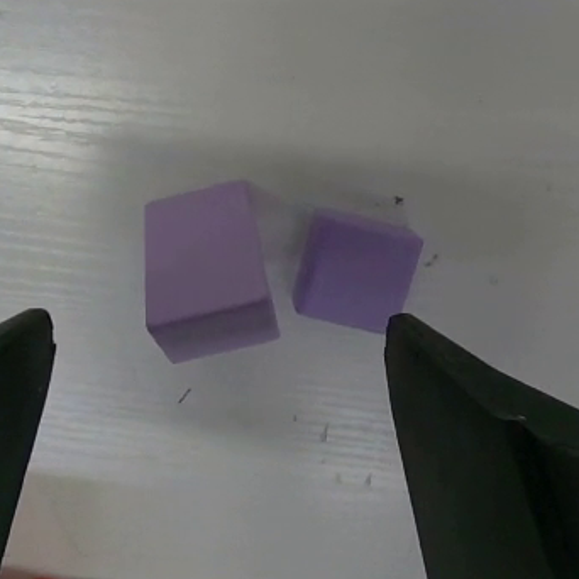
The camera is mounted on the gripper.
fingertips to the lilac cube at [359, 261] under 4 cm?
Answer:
no
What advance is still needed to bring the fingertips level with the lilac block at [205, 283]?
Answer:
Approx. 1.6 cm.
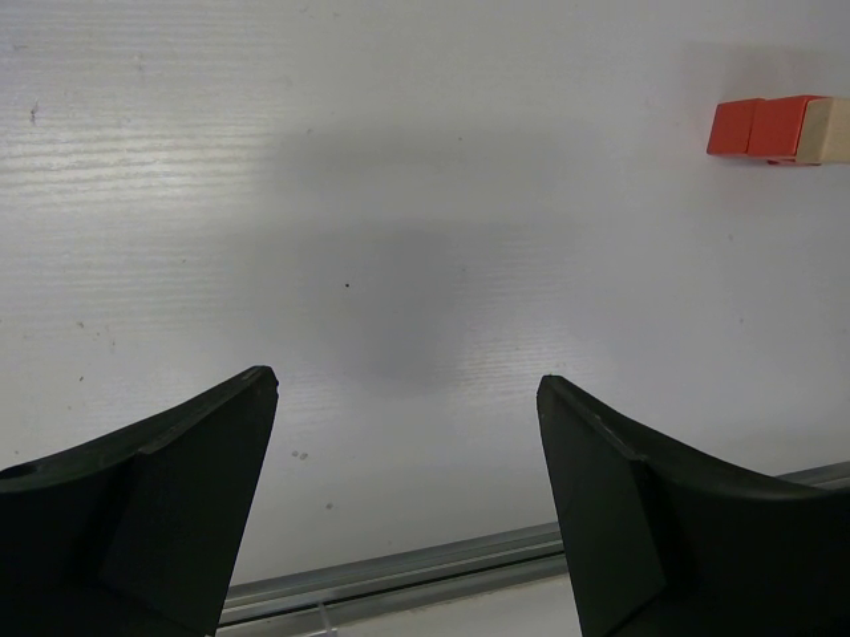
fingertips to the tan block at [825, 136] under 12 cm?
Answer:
no
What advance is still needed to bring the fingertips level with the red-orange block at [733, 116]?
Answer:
Approx. 20.5 cm.
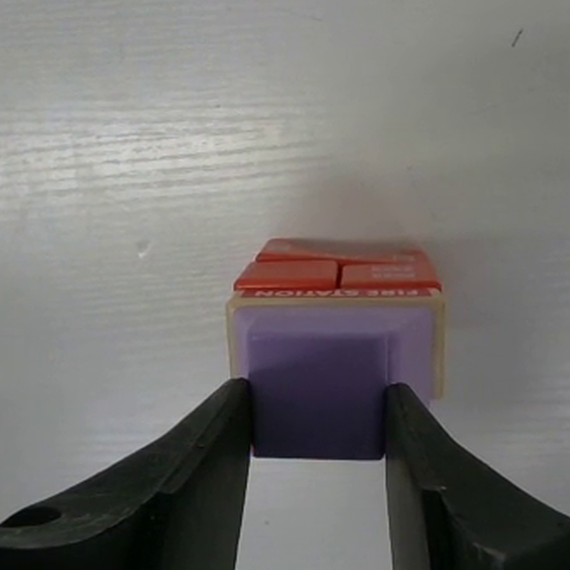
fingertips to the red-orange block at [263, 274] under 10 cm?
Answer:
yes
